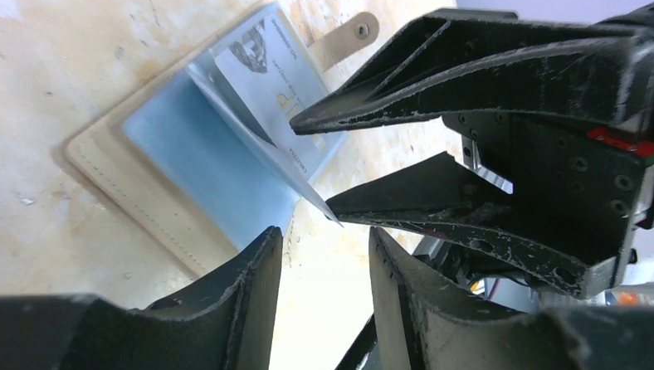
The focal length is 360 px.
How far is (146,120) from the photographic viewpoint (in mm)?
149

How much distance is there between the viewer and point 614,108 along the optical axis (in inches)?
3.70

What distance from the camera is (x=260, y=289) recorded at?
0.094 m

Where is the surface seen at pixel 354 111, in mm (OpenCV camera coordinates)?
(11, -29, 145)

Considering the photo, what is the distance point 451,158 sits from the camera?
0.643ft

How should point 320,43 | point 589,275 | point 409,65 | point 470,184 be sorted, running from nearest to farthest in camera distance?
point 589,275 < point 409,65 < point 470,184 < point 320,43

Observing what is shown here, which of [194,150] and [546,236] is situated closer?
[546,236]

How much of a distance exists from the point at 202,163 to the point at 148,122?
29 millimetres

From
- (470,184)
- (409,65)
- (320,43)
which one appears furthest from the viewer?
(320,43)

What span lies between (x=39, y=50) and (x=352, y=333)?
0.239 meters

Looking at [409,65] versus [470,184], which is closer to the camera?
[409,65]

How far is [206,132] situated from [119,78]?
0.138 ft

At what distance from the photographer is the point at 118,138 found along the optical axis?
150mm

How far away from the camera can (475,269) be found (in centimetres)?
40.1

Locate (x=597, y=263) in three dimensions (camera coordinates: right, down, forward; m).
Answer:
(0.095, 0.027, 0.125)

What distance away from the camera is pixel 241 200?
18.2 centimetres

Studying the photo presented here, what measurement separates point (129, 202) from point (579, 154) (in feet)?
0.574

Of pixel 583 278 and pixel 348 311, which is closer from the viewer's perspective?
pixel 583 278

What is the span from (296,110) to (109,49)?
9.8cm

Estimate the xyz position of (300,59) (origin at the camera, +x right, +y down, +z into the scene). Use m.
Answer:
(-0.016, -0.076, 0.216)

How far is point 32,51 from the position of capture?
131mm

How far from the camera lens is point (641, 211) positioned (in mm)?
118

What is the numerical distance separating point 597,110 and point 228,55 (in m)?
0.156
